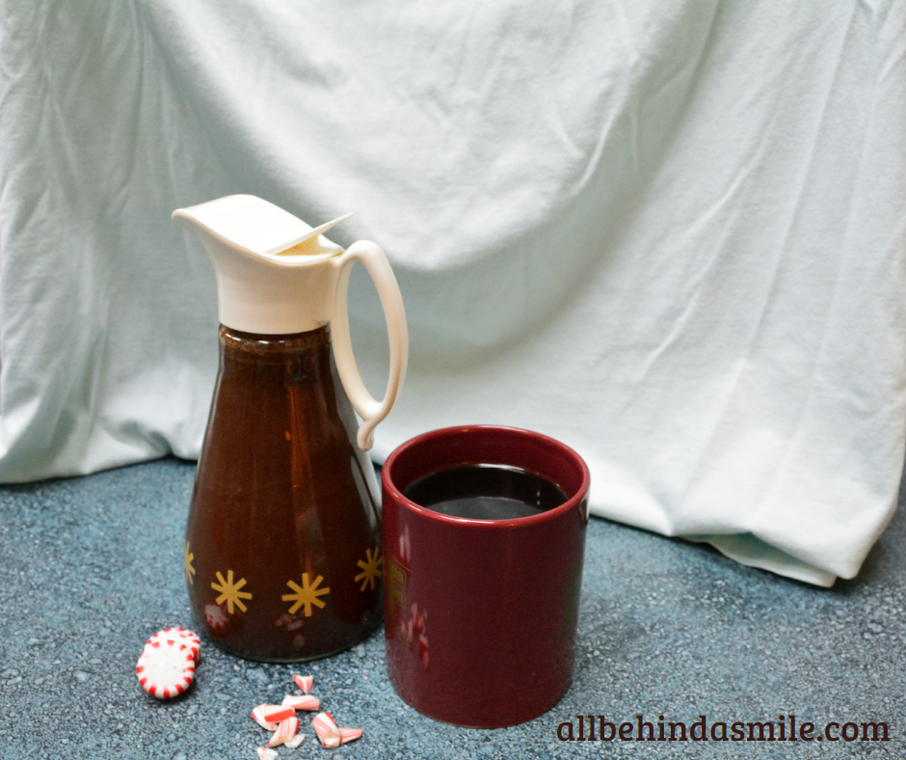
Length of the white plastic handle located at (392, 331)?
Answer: 3 inches
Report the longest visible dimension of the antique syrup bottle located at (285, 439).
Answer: 7 inches
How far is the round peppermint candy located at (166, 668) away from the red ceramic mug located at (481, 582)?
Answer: 6 inches
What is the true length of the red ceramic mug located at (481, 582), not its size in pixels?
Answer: 5 inches
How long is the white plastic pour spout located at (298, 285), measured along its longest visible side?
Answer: 4 inches
